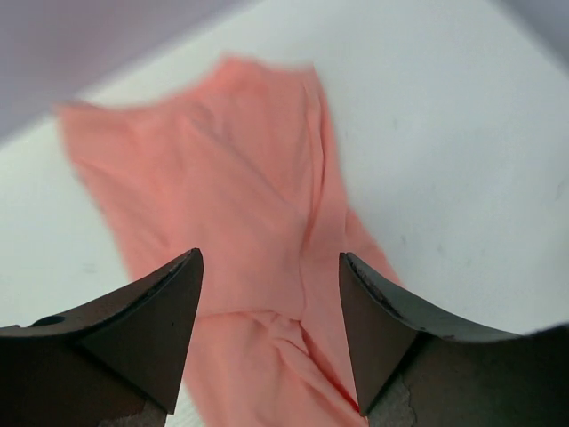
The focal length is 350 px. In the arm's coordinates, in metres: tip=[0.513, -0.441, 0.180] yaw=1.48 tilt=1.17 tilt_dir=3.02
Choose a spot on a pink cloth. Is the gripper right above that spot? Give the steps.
Pink cloth: pixel (224, 169)
Spot straight below the gripper: (261, 286)
Gap right in the image ≈ -0.036 m
Gap up in the image ≈ 0.100 m
Image right, in the arm's axes = (cos(yaw), sin(yaw)) = (cos(1.48), sin(1.48)) = (0.091, 0.996)
Image up, in the arm's axes = (-sin(yaw), cos(yaw)) = (-0.996, 0.091)
Move = gap right × image right + gap up × image up = -0.036 × (0.091, 0.996) + 0.100 × (-0.996, 0.091) = (-0.103, -0.027) m
New position = tip + move = (0.513, -0.441) + (-0.103, -0.027) = (0.410, -0.468) m
Length of the move = √((-0.103)² + (-0.027)²) = 0.106 m
Lined up (within 0.02 m)? 0.106 ≥ 0.02, so no
